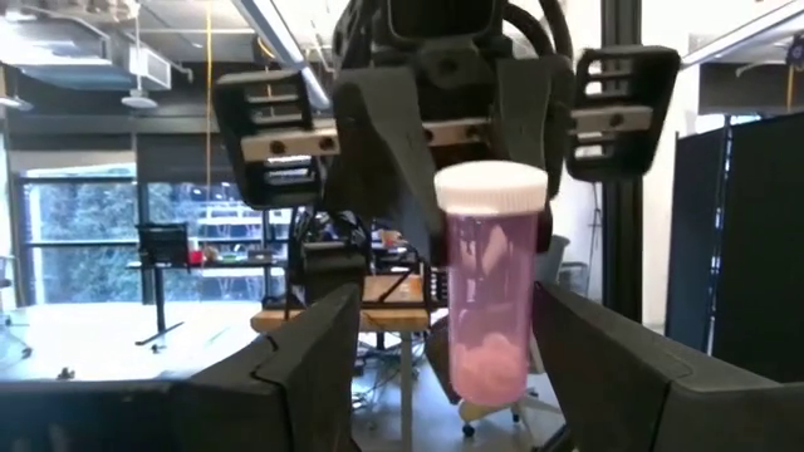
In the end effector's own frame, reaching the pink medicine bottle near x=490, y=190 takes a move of 0.01m to the right, 0.03m up and 0.01m back.
